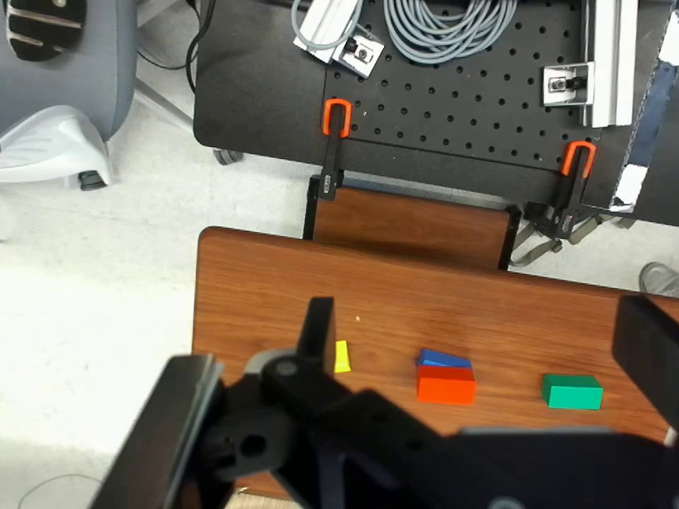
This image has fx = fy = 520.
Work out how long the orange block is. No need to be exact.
about 7 centimeters
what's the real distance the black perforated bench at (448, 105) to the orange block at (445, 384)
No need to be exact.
about 31 centimeters
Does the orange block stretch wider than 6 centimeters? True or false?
false
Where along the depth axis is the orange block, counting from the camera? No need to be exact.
about 59 centimeters
